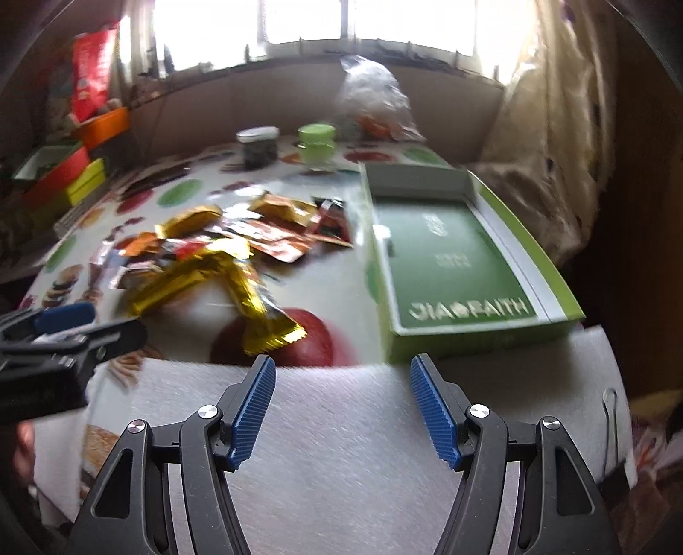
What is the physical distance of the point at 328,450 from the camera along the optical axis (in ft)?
0.367

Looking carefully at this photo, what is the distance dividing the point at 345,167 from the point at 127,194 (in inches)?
17.07

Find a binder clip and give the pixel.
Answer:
(615, 448)

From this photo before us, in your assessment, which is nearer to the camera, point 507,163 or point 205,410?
point 205,410

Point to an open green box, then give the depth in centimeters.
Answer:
[456,255], 21.9 centimeters

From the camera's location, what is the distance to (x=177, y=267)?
6.28 inches

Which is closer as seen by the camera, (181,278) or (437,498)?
(437,498)

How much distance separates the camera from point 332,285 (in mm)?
198

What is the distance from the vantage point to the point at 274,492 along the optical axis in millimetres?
95

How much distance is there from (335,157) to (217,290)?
0.335 meters

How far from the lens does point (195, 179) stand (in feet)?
1.248

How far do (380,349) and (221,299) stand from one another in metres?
0.125

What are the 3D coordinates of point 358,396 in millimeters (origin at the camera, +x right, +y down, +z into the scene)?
(10, 57, 132)

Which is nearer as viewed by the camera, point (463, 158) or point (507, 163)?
point (507, 163)

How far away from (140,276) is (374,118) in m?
0.516

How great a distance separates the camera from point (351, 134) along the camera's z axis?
0.500m

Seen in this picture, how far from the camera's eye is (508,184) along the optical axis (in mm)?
504

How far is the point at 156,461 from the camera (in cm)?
5.4

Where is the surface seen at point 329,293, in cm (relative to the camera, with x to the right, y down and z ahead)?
(-0.8, 0.2, 19.3)
